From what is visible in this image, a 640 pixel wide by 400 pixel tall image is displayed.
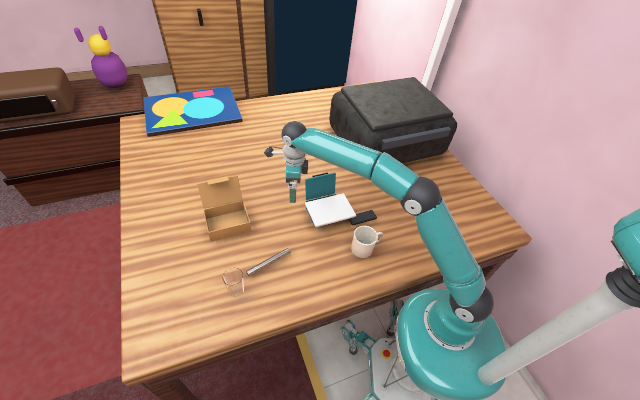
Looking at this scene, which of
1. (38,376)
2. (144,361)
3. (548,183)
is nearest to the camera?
(144,361)

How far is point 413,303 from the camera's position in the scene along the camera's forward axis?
1181 millimetres

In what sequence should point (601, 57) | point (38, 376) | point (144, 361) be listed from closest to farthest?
point (144, 361) < point (601, 57) < point (38, 376)

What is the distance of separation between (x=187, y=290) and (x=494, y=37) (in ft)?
5.67

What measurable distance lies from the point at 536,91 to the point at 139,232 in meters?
1.75

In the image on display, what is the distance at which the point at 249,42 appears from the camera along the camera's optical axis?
9.653 ft

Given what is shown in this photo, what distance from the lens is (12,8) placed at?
2.81 metres

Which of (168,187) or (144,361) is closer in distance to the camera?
(144,361)

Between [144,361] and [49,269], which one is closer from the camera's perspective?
[144,361]

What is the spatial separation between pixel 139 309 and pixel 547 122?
5.735ft

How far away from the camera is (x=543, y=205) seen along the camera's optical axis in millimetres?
1542

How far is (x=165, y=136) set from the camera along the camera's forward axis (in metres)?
1.70

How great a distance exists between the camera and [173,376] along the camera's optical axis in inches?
42.20

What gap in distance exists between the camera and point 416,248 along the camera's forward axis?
53.30 inches

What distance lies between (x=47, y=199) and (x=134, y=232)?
1.56 meters

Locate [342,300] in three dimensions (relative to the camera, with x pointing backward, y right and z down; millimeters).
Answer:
(-1183, 79, 354)

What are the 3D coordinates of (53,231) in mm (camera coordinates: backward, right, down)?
(-2206, -1753, 207)

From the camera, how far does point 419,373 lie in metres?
1.04

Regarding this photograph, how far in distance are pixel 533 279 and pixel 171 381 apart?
1691mm

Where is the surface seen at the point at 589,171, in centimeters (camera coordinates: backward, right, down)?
(-132.2, 106.3, -11.2)

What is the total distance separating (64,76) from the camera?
2104 millimetres

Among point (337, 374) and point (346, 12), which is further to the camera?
point (346, 12)

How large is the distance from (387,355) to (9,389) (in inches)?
71.43
